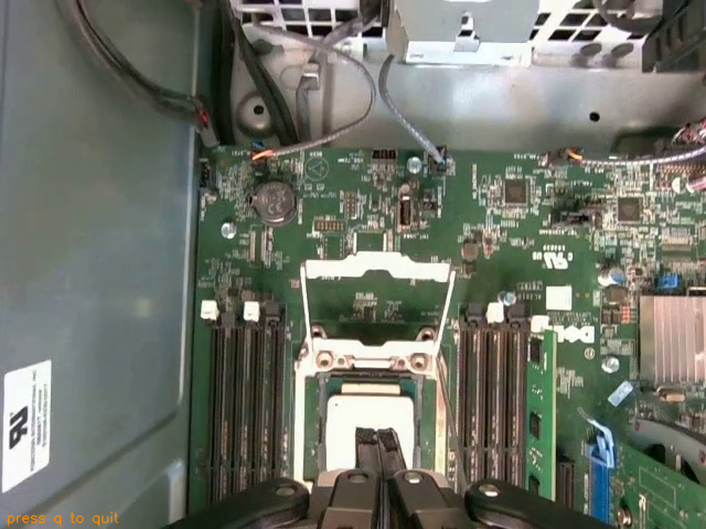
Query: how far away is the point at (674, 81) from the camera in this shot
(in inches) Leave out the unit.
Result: 9.4
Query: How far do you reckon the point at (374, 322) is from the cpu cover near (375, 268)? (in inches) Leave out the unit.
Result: 1.1
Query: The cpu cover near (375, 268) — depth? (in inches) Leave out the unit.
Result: 8.7
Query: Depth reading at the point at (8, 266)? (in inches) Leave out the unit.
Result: 4.2
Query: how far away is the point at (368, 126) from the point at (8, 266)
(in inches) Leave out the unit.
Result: 7.1
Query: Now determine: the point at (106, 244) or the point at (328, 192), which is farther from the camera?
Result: point at (328, 192)
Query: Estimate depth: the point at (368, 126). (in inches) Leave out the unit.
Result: 9.4
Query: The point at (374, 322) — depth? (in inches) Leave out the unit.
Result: 8.7
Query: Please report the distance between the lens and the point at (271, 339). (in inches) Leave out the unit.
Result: 8.6
